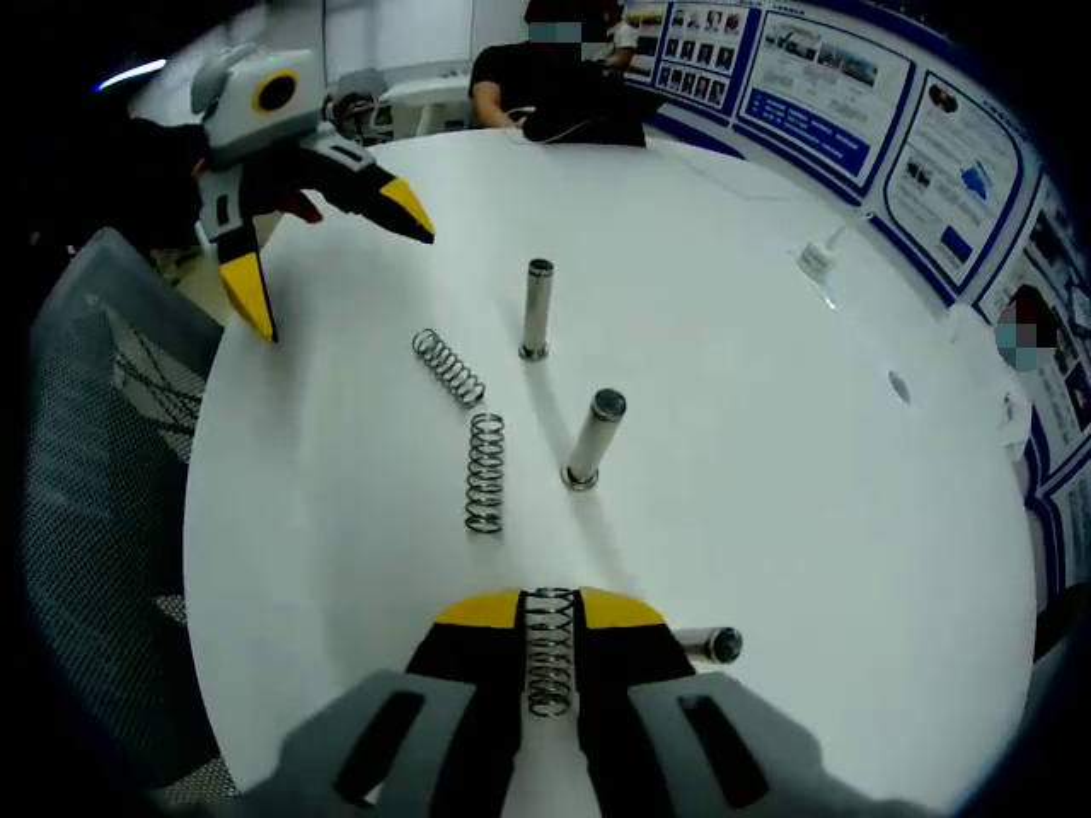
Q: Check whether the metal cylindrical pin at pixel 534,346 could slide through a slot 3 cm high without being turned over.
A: no
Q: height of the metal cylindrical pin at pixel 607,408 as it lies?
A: I'd say 5.8 cm.
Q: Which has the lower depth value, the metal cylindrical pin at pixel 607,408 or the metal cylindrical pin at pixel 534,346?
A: The metal cylindrical pin at pixel 607,408 is closer.
